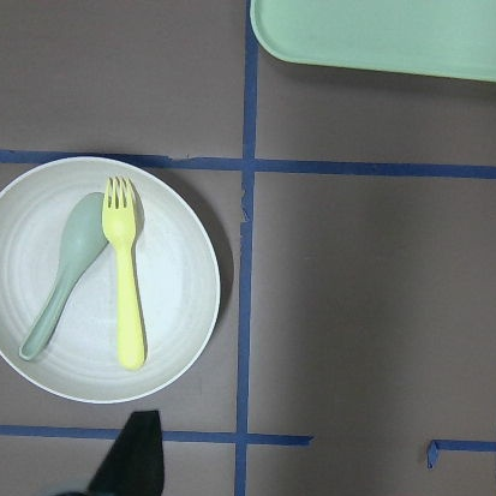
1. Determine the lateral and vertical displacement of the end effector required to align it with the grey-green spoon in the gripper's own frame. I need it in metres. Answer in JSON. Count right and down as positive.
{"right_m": -0.182, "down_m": -0.013}
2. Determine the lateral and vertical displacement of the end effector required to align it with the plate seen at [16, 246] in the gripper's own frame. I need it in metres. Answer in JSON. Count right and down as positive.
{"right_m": -0.241, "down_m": -0.008}
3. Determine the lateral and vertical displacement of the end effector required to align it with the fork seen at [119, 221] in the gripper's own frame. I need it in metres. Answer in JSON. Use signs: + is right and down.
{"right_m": -0.150, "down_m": -0.030}
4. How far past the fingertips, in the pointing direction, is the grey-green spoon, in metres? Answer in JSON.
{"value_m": 0.291}
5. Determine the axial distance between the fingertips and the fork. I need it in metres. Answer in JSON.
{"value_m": 0.288}
